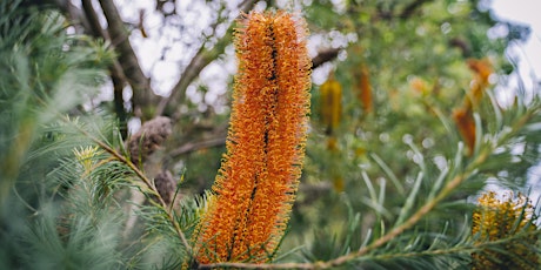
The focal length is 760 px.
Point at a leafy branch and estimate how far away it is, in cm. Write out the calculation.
Position in the image: (141, 177)
Opposite edges: (67, 117), (191, 252)
Span in the image = sqrt((191 - 67)^2 + (252 - 117)^2) = 183 px
True span: about 12.4 cm
Depth = focal length * true span / span in the image = 760 * 12.4 / 183 = 51.5 cm
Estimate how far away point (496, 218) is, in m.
0.506
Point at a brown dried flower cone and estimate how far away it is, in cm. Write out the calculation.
Position in the image: (148, 139)
Opposite edges: (131, 157), (167, 117)
Span in the image = sqrt((167 - 131)^2 + (157 - 117)^2) = 54 px
True span: about 5.1 cm
Depth = focal length * true span / span in the image = 760 * 5.1 / 54 = 71.8 cm
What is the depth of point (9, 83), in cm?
42.2
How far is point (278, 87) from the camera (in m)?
0.530
